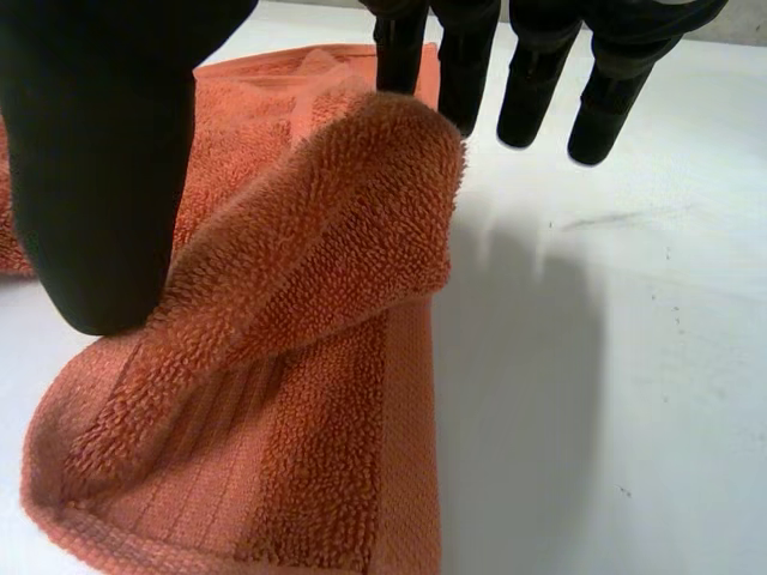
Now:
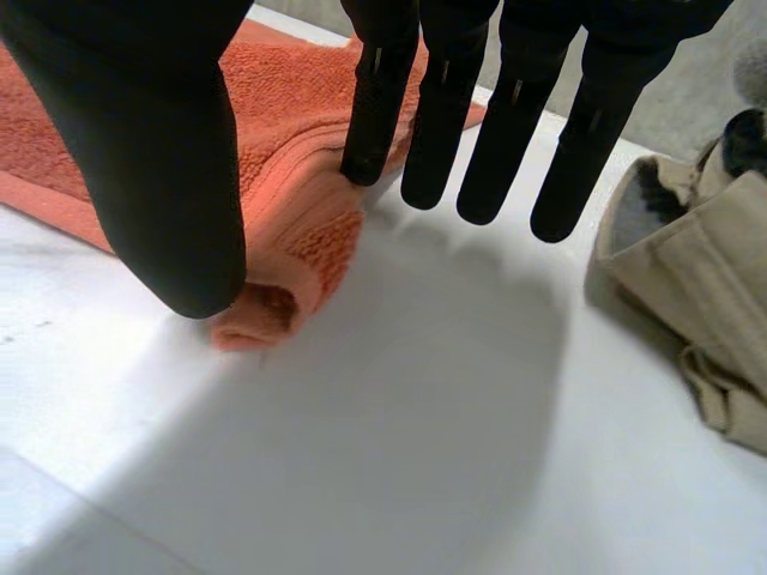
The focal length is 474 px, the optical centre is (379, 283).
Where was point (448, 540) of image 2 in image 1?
out of view
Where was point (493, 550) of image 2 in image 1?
out of view
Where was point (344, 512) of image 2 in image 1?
out of view
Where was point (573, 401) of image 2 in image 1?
out of view
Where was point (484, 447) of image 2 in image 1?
out of view
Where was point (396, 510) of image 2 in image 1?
out of view
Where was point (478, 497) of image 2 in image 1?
out of view
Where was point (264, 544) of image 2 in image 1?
out of view
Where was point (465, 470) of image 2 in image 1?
out of view
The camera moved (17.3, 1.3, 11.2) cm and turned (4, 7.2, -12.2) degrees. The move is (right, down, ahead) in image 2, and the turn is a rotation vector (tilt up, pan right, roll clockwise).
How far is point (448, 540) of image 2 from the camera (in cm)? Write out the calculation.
Same point in image 1: out of view, so can't triangulate
Depth: about 12.4 cm
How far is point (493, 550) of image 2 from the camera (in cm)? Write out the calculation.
Same point in image 1: out of view, so can't triangulate
Depth: about 12.5 cm
